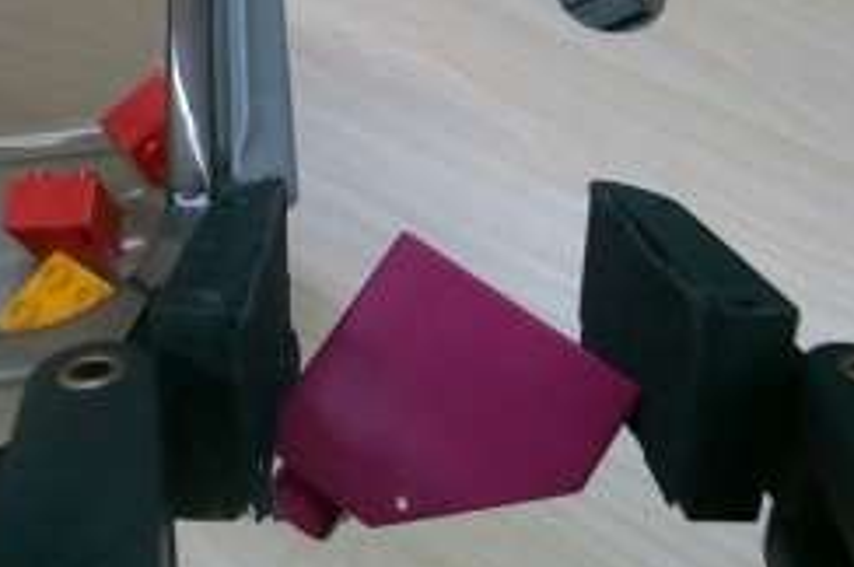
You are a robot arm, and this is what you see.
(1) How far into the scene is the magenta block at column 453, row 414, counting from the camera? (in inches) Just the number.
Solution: 3.4
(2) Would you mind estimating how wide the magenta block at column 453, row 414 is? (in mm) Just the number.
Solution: 29
